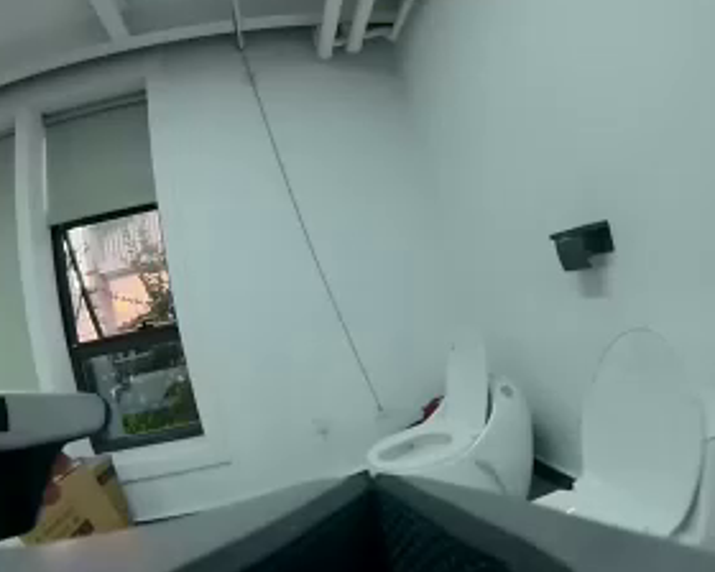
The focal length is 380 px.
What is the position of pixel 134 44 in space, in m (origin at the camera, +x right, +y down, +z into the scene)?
(-1.246, -1.337, 1.772)

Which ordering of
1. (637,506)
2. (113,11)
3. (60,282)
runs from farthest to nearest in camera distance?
1. (60,282)
2. (113,11)
3. (637,506)

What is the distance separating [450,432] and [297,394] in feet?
2.868

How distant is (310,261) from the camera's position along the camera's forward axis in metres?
2.025

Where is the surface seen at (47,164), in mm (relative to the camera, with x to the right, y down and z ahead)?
(-1937, -756, 1983)

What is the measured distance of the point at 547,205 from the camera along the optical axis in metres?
1.274

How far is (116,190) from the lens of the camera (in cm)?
204.4

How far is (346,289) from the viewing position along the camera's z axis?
204.5cm

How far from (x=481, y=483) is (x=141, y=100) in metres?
2.689

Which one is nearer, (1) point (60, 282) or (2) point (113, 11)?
(2) point (113, 11)

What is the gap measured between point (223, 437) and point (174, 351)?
59.6 cm

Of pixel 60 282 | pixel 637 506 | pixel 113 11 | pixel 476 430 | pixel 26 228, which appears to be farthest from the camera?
pixel 60 282

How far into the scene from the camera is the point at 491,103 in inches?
56.56

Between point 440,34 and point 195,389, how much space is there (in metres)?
2.179

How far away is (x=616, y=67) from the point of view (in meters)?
0.845

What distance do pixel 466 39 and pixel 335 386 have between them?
180.3 cm

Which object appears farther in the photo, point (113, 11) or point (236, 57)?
point (236, 57)

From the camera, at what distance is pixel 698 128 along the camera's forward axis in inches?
26.69

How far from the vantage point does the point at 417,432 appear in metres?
1.553

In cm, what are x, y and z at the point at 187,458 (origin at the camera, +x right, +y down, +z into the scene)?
(-91.4, 92.1, 187.3)

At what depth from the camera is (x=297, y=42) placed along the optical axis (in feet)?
6.829

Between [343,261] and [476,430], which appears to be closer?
[476,430]

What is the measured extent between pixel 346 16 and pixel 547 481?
2642 mm
